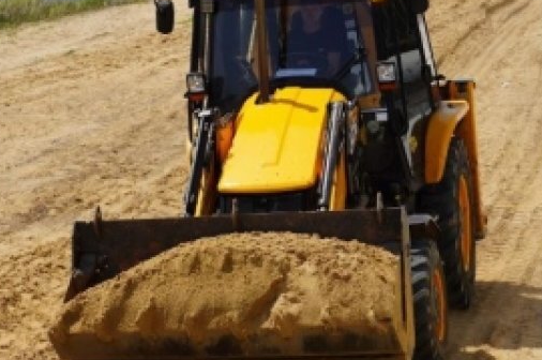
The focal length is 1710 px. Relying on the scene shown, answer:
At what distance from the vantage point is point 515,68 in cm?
2133

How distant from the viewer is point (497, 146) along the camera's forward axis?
1645 centimetres

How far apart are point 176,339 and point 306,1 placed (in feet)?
7.84

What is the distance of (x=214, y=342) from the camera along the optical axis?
7.80 meters

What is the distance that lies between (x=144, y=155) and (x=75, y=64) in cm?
686

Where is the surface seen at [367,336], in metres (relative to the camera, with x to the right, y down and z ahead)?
(0.43, 0.70, 7.65)

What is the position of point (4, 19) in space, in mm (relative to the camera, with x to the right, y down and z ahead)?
(-4662, -2806, 29821)

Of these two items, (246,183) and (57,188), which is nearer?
(246,183)

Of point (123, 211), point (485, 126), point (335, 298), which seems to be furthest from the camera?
point (485, 126)

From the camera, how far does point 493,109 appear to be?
18.5 meters

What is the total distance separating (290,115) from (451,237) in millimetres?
1520

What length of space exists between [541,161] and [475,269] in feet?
16.3

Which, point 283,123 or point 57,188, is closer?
point 283,123

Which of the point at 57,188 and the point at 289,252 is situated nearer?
the point at 289,252

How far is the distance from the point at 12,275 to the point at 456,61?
1163cm

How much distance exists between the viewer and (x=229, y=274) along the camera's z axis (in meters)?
7.87

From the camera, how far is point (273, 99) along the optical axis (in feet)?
29.9

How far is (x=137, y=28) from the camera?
27415mm

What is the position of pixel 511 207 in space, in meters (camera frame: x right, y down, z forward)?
(1.92, 0.22, 13.83)

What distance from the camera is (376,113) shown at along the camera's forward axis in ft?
30.6

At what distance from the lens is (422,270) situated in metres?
8.42

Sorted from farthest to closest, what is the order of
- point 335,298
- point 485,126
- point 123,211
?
point 485,126
point 123,211
point 335,298

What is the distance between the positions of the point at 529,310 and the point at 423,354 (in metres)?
2.24
